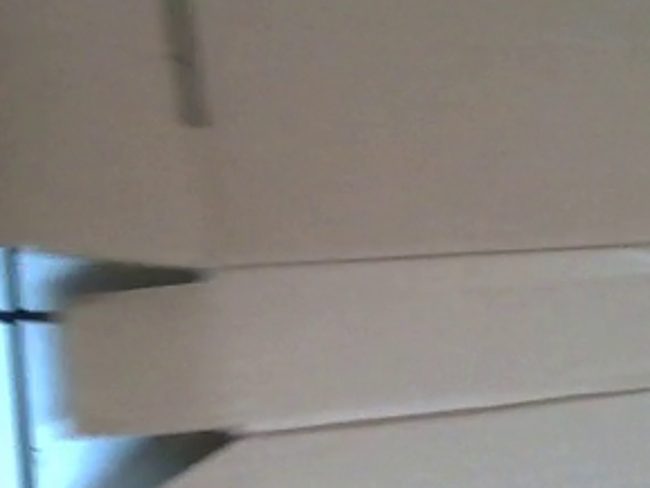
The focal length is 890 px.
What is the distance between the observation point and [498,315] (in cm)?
30.2

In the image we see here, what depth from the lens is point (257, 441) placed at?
26.7 cm

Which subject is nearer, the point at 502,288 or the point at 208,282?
the point at 208,282

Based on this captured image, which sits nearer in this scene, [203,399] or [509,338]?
[203,399]

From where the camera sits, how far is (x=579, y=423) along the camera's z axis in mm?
300

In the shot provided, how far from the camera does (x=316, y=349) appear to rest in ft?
0.92

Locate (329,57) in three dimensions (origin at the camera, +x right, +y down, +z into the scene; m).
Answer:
(0.001, -0.067, 0.325)

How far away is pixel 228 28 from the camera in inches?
12.61

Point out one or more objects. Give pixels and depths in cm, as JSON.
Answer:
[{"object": "cardboard", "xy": [480, 102], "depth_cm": 33.4}]

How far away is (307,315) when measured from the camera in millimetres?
282

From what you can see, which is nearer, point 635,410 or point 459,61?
point 635,410

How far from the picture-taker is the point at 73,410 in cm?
26.1

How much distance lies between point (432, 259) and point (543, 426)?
0.07m

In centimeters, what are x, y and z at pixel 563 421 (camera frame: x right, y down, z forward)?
(8.0, 6.0, 29.8)

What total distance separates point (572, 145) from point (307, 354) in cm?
13.6

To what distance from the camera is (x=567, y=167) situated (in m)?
0.33

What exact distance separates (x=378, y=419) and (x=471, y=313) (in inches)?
1.94

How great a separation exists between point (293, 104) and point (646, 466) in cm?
17.4
